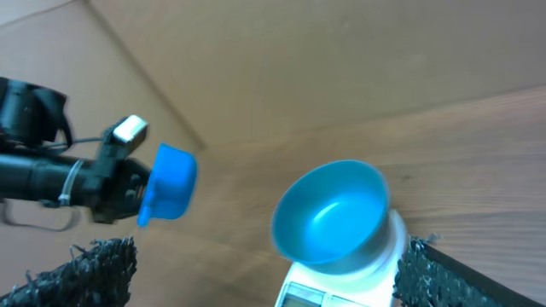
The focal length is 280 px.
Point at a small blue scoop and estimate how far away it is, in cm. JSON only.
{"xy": [173, 176], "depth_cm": 30.6}
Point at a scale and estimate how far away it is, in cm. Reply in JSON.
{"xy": [361, 288], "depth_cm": 34.2}
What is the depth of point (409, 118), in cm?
56.6
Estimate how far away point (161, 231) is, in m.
0.80
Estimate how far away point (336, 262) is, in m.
0.31
